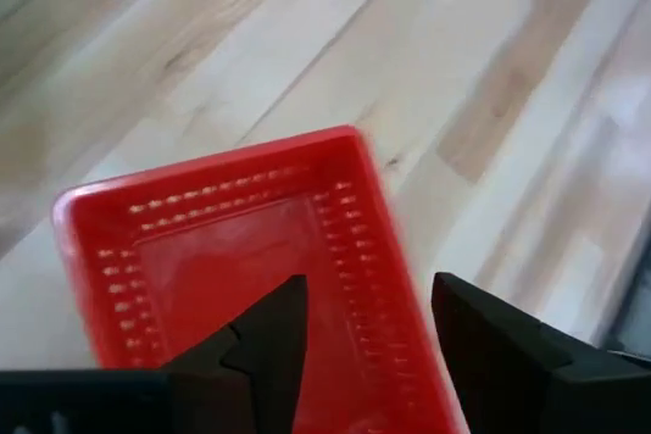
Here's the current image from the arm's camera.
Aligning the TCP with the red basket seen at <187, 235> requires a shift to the left.
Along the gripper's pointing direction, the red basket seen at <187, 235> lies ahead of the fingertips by 8.7 cm.
